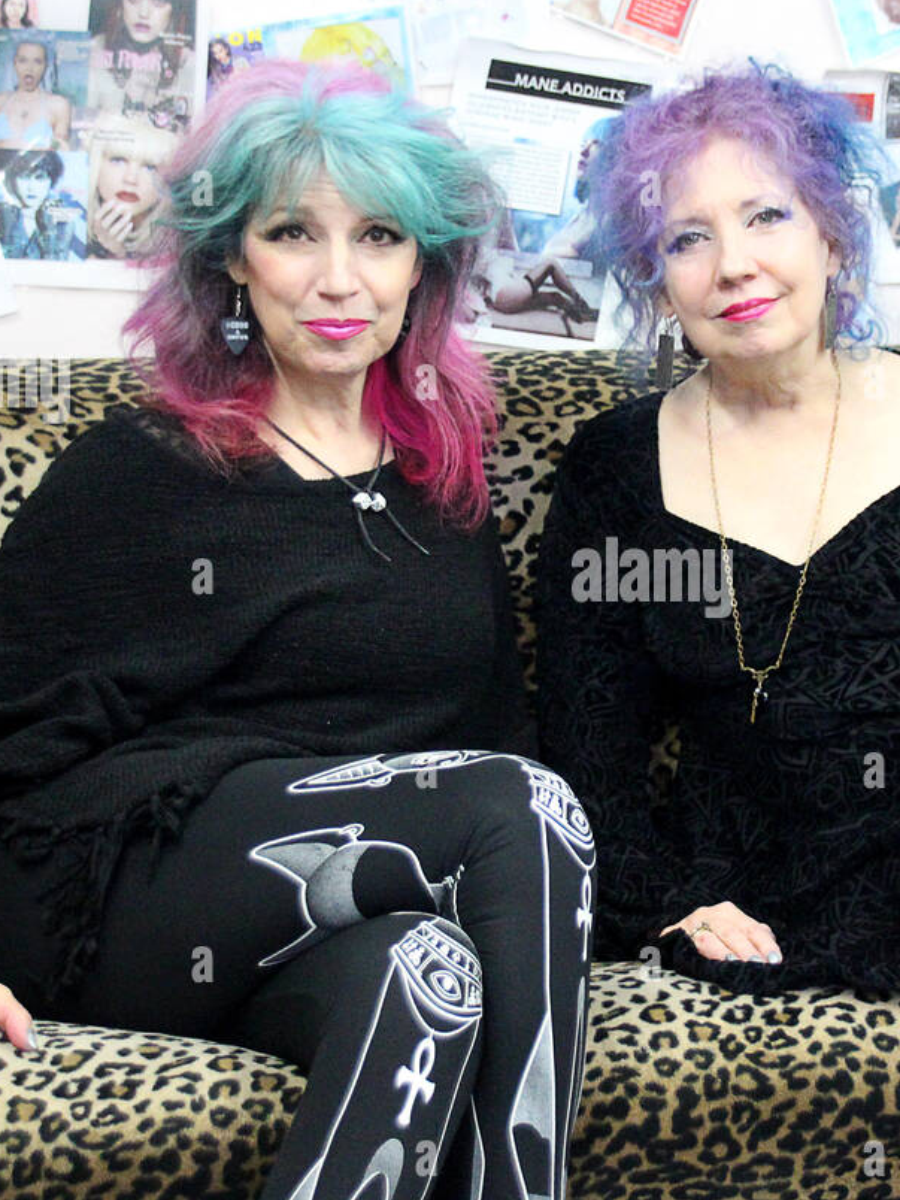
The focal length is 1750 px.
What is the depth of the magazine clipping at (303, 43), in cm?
205.9
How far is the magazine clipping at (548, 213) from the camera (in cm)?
213.1
